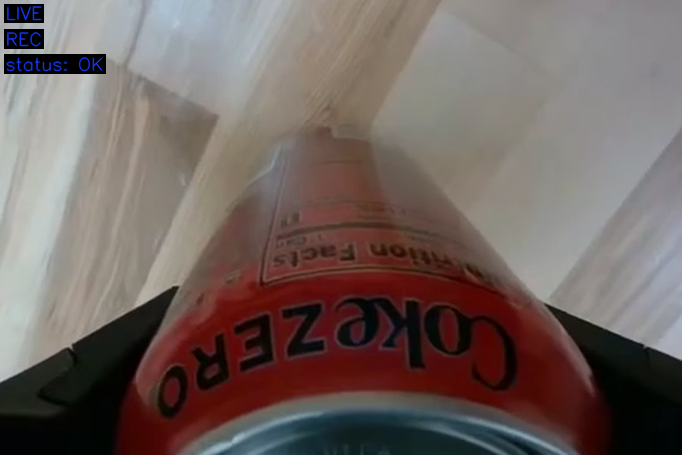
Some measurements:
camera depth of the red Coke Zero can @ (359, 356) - 5.4 cm
